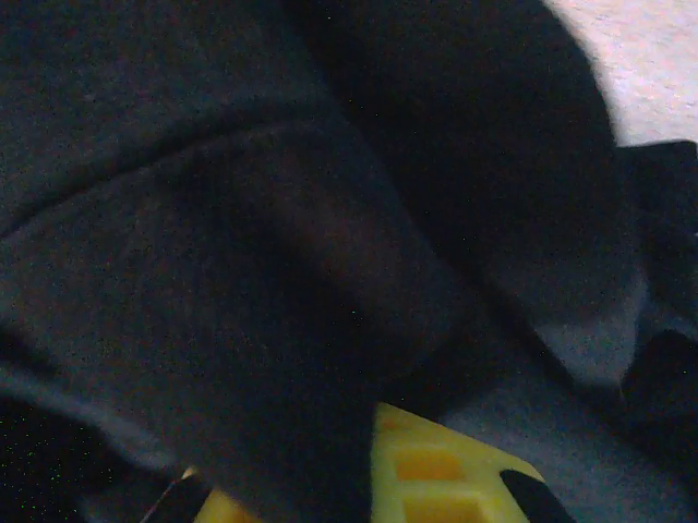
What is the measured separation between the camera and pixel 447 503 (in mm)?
59

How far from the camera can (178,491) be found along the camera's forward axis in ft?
0.194

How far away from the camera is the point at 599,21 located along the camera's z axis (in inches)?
13.92

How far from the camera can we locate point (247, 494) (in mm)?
58

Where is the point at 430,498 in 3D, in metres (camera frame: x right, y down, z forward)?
(0.011, 0.032, 0.058)

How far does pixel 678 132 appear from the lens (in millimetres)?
293

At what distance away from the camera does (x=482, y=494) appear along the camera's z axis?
57 millimetres

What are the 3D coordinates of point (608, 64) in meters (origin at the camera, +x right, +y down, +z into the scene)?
(0.202, -0.158, 0.332)

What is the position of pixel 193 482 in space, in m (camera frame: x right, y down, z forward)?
(-0.022, 0.031, 0.060)

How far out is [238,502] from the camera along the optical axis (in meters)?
0.057

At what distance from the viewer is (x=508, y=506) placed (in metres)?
0.054

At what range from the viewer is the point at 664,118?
300 mm
